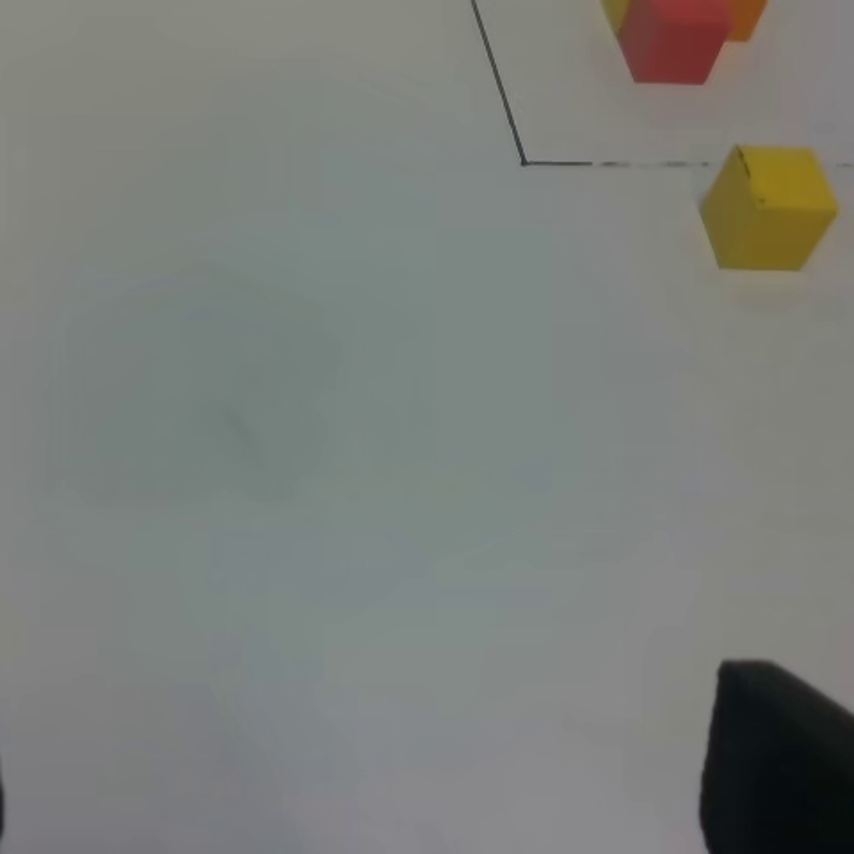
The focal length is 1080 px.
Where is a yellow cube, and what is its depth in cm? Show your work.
Location: (769, 205)
Edge pixels: (703, 208), (837, 208)
Span in pixels = 837 - 703 = 134 px
Real span: about 6.0 cm
Distance = focal length * real span / span in pixels = 1080 * 6.0 / 134 = 48.4 cm
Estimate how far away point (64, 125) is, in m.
0.503
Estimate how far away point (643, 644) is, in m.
0.385
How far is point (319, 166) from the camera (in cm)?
50.7
